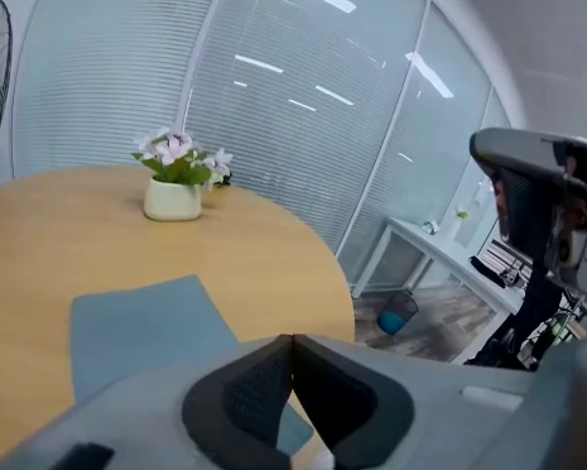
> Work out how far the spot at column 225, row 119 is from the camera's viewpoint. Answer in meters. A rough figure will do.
The spot at column 225, row 119 sits about 0.75 m away.
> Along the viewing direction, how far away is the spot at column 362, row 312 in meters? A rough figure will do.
It's roughly 1.41 m from the lens.
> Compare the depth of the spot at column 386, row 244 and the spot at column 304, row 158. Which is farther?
My answer is the spot at column 386, row 244.
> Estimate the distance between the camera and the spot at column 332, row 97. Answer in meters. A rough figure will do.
Roughly 0.83 m from the viewpoint.
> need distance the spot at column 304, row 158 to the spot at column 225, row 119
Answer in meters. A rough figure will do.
Looks like 0.43 m.
